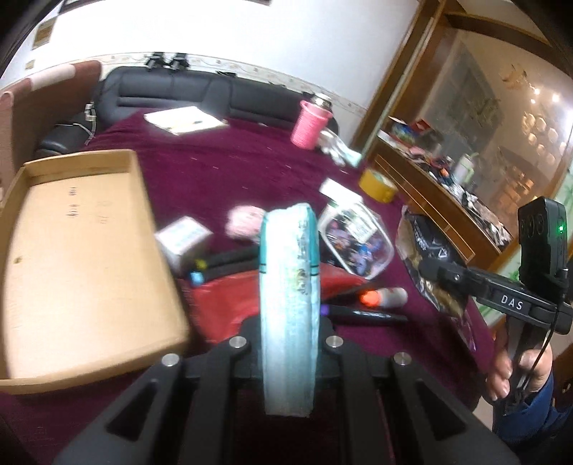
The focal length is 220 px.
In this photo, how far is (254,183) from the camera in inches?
15.15

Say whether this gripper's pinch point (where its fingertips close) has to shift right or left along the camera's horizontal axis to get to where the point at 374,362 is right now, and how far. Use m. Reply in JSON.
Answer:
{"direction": "right", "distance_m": 0.033}

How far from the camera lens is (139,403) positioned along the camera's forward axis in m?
0.043

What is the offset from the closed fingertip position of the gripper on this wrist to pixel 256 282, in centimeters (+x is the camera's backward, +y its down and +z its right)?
(-5.9, 0.1, -2.6)

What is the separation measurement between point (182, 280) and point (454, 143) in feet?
5.329

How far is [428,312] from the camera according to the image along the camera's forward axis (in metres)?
0.299

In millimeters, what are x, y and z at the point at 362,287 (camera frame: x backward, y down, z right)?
(-277, 62, 101)

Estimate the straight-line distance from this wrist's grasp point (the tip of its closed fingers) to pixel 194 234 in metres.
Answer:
0.119

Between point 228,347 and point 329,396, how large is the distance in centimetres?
14.8

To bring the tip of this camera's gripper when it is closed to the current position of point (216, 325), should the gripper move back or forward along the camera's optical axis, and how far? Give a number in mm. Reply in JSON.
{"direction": "forward", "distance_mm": 21}

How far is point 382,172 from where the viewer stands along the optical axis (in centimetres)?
138.7

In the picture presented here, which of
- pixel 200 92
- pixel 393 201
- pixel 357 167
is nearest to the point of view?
pixel 393 201

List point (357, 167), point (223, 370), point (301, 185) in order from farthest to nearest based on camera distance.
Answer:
point (357, 167)
point (301, 185)
point (223, 370)

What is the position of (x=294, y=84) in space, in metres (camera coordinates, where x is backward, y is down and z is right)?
(-1.461, -1.277, 0.066)

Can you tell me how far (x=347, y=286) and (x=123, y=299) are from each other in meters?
0.213

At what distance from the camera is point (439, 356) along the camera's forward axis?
0.765ft

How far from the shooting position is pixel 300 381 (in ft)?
0.221

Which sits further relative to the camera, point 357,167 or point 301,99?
point 301,99

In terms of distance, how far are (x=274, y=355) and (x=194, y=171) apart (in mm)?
352

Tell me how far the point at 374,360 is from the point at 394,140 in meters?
1.590

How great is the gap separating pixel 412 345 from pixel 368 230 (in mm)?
170

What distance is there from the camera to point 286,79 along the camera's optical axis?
142.1cm

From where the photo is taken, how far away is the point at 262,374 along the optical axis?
69mm

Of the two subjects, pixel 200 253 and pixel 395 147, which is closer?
pixel 200 253

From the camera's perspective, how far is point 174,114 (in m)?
0.495

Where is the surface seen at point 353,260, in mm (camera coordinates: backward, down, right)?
(-271, 26, 86)
